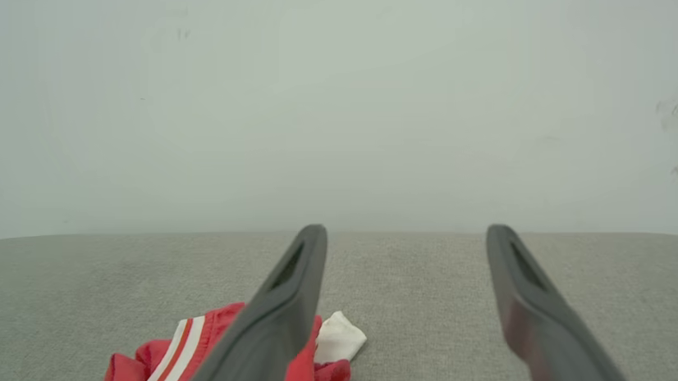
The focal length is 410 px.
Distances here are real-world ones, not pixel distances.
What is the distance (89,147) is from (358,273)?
606mm

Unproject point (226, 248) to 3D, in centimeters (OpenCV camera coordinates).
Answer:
(-13.7, 7.2, 51.6)

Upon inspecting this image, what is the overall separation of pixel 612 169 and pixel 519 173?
145 mm

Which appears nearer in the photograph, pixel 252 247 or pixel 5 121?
pixel 252 247

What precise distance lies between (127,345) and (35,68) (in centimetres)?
59.9

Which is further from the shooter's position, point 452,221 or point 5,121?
point 5,121

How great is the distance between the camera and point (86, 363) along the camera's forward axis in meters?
0.350

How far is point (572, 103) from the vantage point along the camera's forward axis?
0.554m

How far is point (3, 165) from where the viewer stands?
84.3 cm

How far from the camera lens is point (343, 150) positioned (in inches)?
26.20

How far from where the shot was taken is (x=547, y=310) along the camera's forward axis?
0.234 feet

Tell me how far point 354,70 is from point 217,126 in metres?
0.249

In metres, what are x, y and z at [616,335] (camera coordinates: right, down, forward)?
(0.225, 0.118, 0.288)

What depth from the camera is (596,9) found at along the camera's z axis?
504 mm

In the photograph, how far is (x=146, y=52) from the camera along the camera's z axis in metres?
0.682

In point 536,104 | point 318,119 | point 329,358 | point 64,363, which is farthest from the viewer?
point 318,119

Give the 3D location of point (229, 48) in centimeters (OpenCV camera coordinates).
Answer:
(-16.3, -21.4, 64.6)

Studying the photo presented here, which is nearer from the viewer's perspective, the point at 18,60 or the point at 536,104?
the point at 536,104

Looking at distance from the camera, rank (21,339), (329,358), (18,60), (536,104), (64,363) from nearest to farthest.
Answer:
(329,358) < (64,363) < (21,339) < (536,104) < (18,60)

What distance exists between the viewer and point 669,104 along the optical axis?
20.50 inches

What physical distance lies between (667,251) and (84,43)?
0.882 meters

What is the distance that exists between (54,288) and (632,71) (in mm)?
781

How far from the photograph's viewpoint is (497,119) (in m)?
0.588
